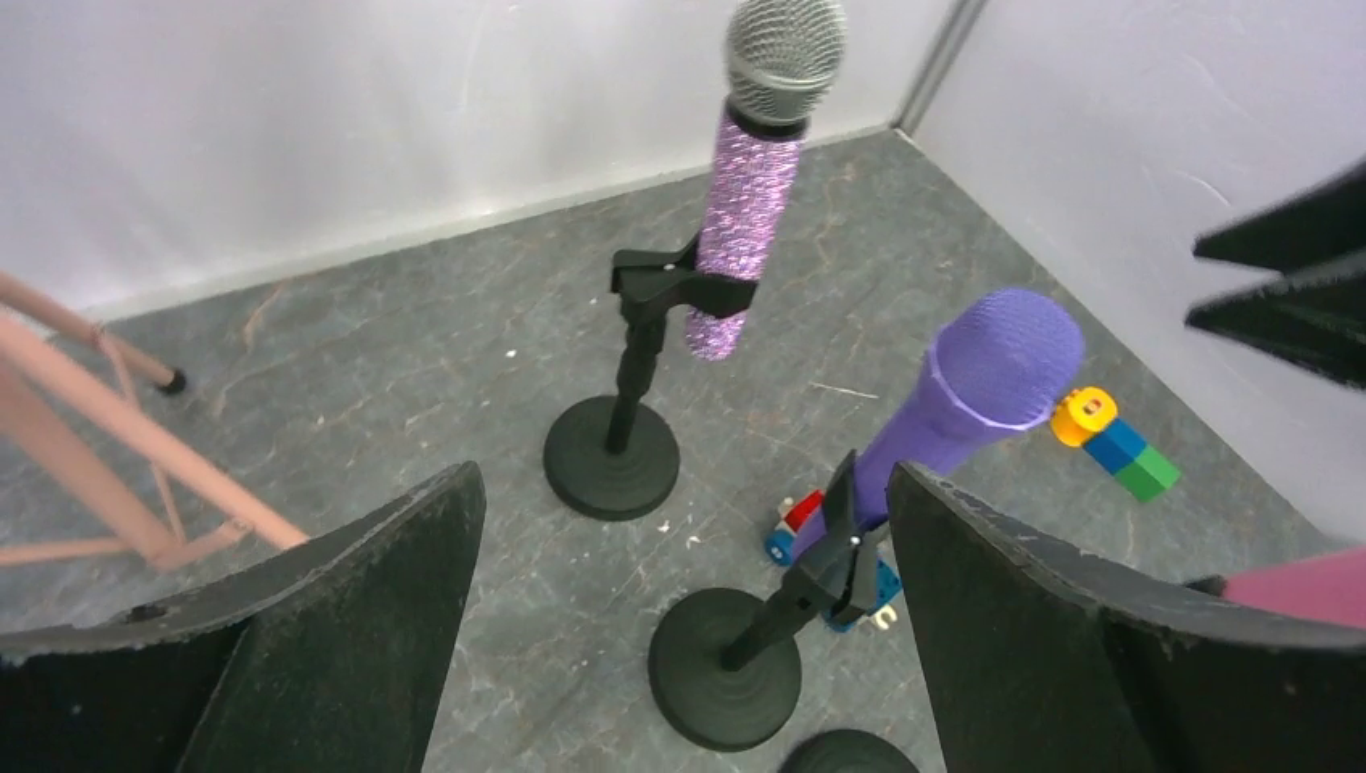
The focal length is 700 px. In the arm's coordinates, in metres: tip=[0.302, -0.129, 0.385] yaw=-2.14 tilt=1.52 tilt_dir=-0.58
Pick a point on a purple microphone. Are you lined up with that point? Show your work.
Purple microphone: at (1002, 355)
Going straight down, the gripper lands at: (577, 760)
Error right in the picture ≈ 0.115 m
Error up in the picture ≈ 0.075 m
Picture right, in the arm's axes = (cos(yaw), sin(yaw)) = (cos(-2.14), sin(-2.14)) = (-0.539, -0.842)
Picture up, in the arm's axes = (-sin(yaw), cos(yaw)) = (0.842, -0.539)
Move = error right × picture right + error up × picture up = 0.115 × (-0.539, -0.842) + 0.075 × (0.842, -0.539) = (0.001, -0.137) m
Goal = tip + move = (0.302, -0.129) + (0.001, -0.137) = (0.303, -0.266) m
Distance to move = √(0.001² + (-0.137)²) = 0.137 m
Lined up (within 0.02 m)? 0.137 ≥ 0.02, so no
